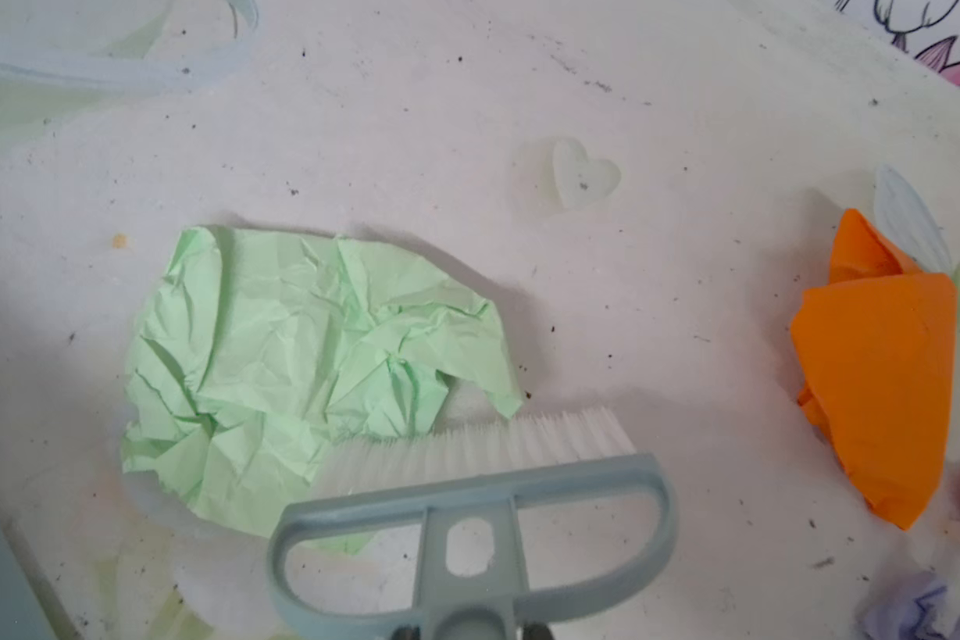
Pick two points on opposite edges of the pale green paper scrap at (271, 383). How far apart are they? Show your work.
True span ≈ 14.5 cm
Edge pixels: (127, 372), (520, 404)
Span in pixels = √((520 − 127)² + (404 − 372)²) = 394 px
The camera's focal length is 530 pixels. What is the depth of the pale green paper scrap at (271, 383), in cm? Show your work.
Depth = focal length × true span ÷ span in pixels = 530 × 14.5 ÷ 394 = 19.5 cm
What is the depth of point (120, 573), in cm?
17.9
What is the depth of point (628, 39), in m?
0.263
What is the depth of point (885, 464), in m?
0.205
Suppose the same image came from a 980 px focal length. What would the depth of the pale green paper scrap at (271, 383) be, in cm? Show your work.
Depth = focal length × true span ÷ span in pixels = 980 × 14.5 ÷ 394 = 36.1 cm
